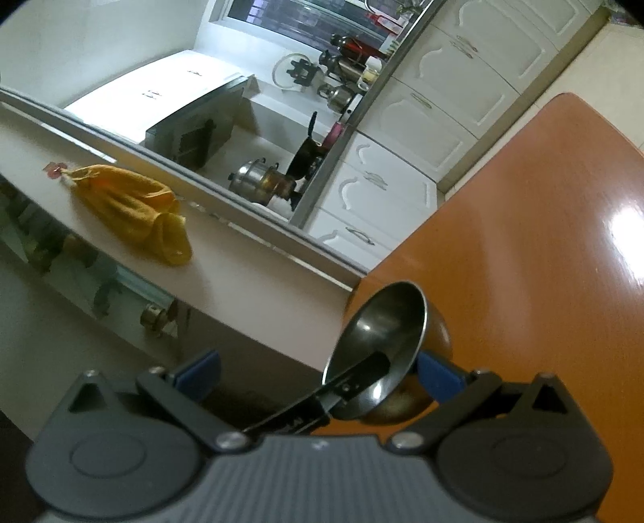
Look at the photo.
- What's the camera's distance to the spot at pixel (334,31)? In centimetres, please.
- ~146.0 cm
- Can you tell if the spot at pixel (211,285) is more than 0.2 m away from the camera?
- yes
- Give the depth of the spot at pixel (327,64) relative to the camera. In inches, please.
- ~58.9 in
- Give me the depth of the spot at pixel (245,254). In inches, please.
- ~21.8 in
